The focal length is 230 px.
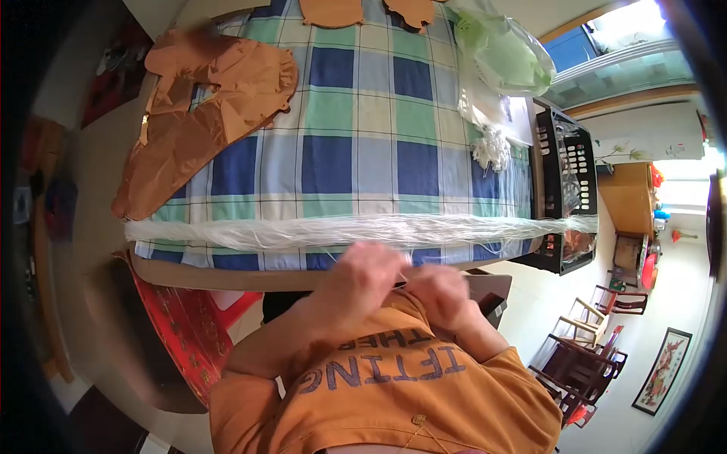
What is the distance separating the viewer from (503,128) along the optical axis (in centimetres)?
41.5

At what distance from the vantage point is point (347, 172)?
34.6 cm

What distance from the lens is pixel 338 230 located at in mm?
333

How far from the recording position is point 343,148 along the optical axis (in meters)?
0.342

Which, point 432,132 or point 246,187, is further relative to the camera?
point 432,132

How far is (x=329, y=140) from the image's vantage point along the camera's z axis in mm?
335

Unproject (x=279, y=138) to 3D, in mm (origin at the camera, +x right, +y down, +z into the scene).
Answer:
(-134, -128, 310)

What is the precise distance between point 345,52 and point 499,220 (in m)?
0.430

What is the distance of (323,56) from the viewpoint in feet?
1.037

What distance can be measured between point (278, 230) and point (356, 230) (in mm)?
112

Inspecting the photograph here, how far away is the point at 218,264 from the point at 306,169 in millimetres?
196

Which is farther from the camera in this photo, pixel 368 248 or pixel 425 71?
pixel 425 71

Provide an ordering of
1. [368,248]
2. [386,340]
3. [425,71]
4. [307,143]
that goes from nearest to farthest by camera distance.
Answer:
1. [368,248]
2. [386,340]
3. [307,143]
4. [425,71]

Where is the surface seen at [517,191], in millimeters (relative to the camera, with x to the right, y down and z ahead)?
(332, -76, 441)

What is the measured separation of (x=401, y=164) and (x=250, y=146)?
0.238 m

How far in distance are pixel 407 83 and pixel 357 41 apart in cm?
12.7

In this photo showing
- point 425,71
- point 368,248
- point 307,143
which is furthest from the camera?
point 425,71

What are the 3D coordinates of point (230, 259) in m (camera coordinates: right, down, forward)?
(-0.205, 0.050, 0.296)

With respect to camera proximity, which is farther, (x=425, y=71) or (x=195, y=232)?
(x=425, y=71)

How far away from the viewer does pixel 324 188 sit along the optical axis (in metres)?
0.336

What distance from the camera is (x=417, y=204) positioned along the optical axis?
0.375 m

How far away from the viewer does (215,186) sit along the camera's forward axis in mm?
287

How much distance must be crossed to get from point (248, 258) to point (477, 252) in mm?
397
